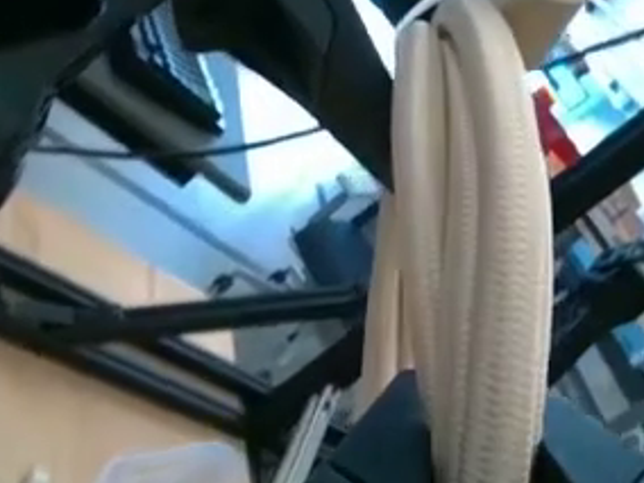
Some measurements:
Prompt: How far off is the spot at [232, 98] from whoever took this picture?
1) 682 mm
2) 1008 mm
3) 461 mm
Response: 2) 1008 mm

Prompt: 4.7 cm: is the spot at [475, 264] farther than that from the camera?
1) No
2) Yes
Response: 2) Yes

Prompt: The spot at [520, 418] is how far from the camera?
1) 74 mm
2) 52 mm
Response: 1) 74 mm

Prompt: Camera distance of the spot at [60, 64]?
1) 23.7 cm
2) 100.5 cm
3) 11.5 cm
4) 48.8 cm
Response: 4) 48.8 cm

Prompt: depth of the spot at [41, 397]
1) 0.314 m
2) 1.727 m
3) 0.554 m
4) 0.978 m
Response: 3) 0.554 m

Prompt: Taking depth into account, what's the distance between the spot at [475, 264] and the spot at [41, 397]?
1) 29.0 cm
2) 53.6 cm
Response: 2) 53.6 cm

